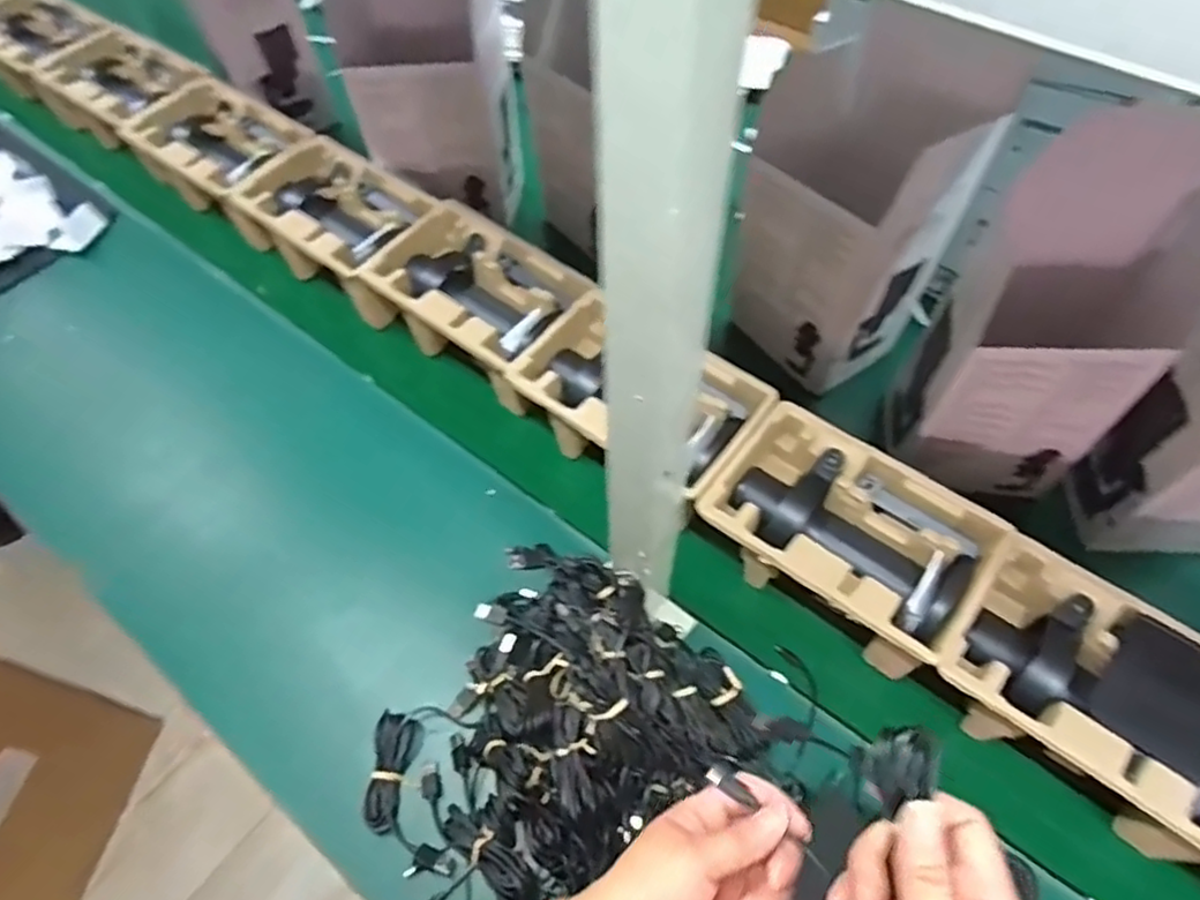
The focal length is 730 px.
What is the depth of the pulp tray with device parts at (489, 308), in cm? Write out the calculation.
Edges: (356, 275), (592, 287)
Actual span ~ 26.5 cm
Apparent span = sqrt((592 - 356)**2 + (287 - 275)**2) = 236 px
Distance from the camera = focal length * actual span / apparent span = 730 * 26.5 / 236 = 82.0 cm
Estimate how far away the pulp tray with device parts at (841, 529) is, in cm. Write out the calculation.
Edges: (720, 460), (966, 605)
Actual span ~ 25.5 cm
Apparent span = sqrt((966 - 720)**2 + (605 - 460)**2) = 286 px
Distance from the camera = focal length * actual span / apparent span = 730 * 25.5 / 286 = 65.1 cm
